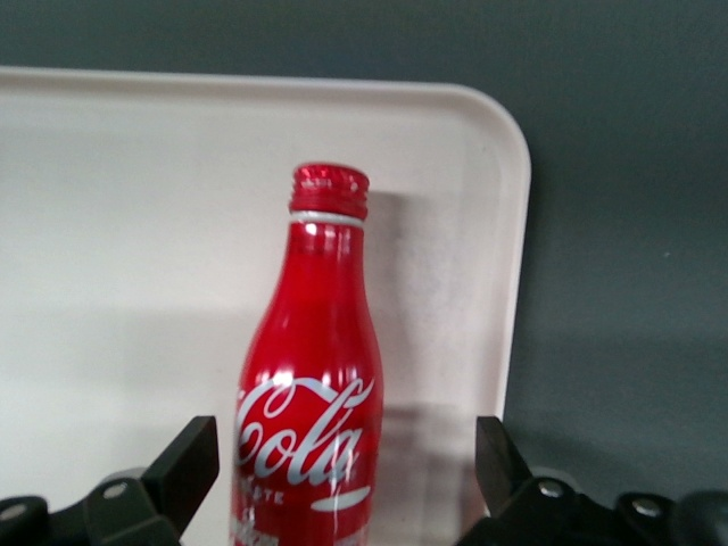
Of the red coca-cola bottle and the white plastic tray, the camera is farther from the white plastic tray.
